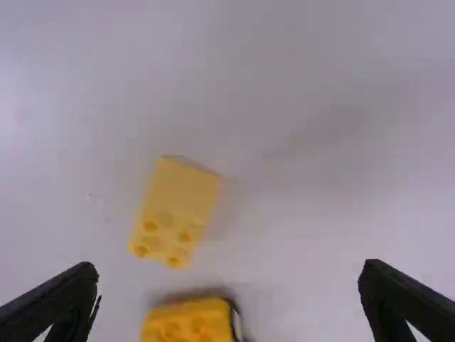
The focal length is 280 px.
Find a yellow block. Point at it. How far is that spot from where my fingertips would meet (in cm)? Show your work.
Where the fingertips would meet: pixel (230, 276), depth ≈ 9.5 cm
Yellow block: pixel (197, 320), depth ≈ 16.3 cm
Ahead = object depth − fingertip depth = 16.3 − 9.5 = 6.8 cm
Right of the fingertips ≈ -1.9 cm
Down from the fingertips ≈ 5.1 cm
Total distance = √(ahead² + right² + down²) = √(6.8² + (-1.9)² + 5.1²) = 8.7 cm
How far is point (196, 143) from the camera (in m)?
0.14
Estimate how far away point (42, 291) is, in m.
0.07
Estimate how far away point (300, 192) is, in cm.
15.0
